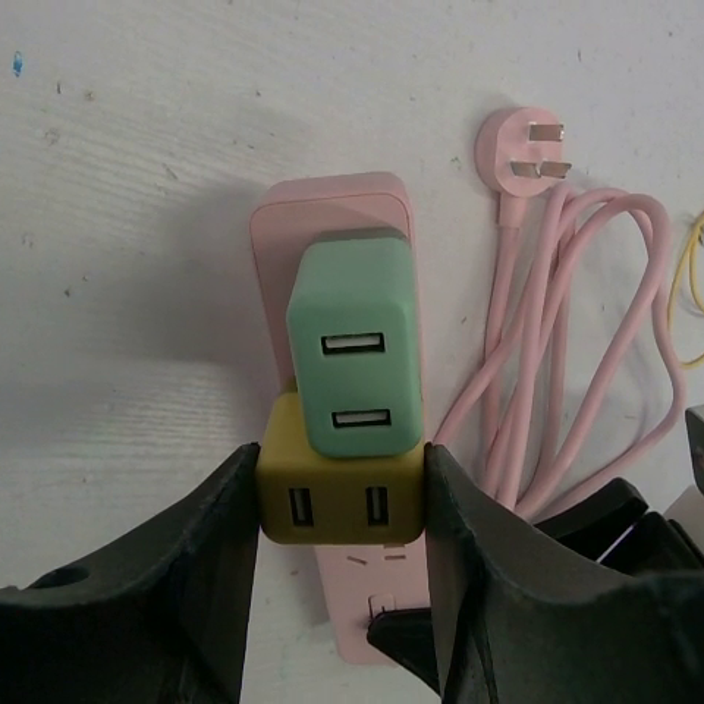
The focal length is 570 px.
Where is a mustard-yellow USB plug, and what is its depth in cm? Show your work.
Location: (317, 499)
Endpoints: (257, 467), (421, 467)
Size in the image = 421 − 257 = 164 px
Physical size ≈ 3.6 cm
Depth = focal length × physical size / size in the image = 570 × 3.6 / 164 = 12.5 cm
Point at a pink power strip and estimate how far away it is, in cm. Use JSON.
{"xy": [370, 580], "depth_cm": 22.6}
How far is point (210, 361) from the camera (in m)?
0.203
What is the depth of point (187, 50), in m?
0.178
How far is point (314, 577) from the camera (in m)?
0.249
